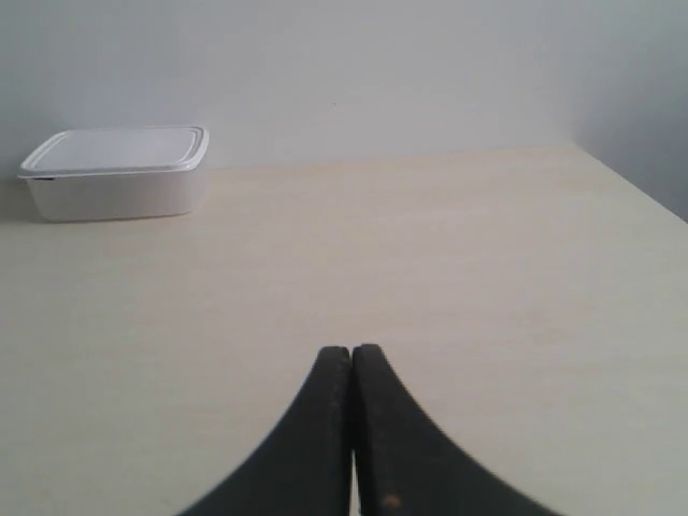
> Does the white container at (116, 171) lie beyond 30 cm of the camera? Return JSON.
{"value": true}
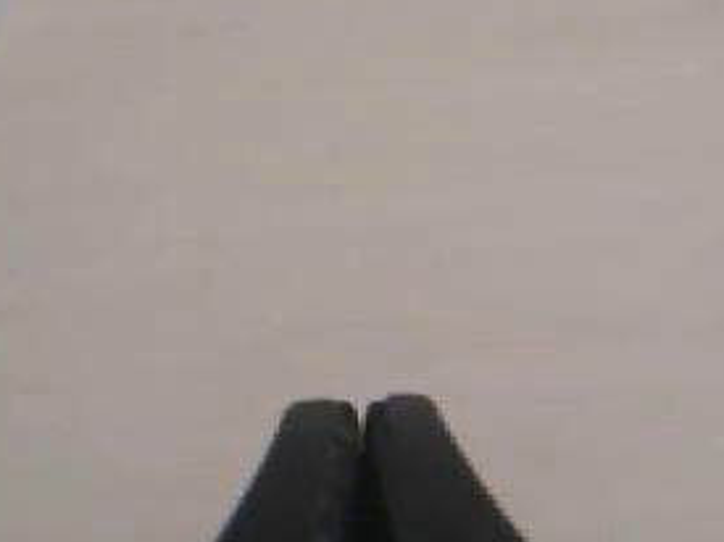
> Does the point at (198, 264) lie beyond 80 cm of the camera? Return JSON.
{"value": false}
